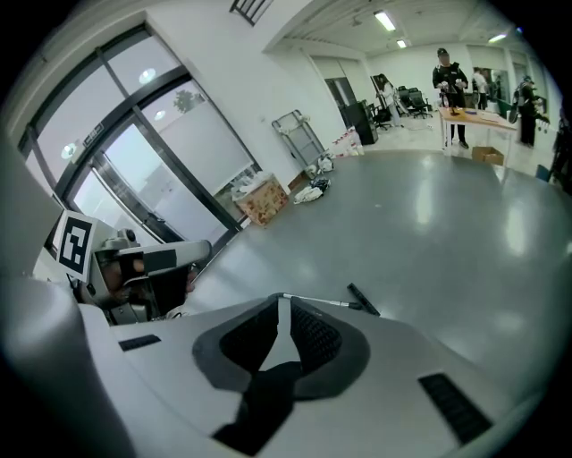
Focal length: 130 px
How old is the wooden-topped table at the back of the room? The photo can't show how old that table is.
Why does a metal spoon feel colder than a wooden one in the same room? Metal conducts heat away from your hand faster than wood does, so it feels colder at the same temperature.
How far is the point at (234, 122) from the spot at (364, 300), in meters? Tell me briefly. ~2.32 m
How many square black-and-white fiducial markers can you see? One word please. One
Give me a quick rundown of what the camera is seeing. It's a wide fisheye view of a bright indoor workspace with a shiny grey surface in the middle and dark-framed glass doors on the left. Gripper parts fill the bottom of the frame, and a patterned box sits near the doors. People, office chairs and a table are in the background at the upper right.
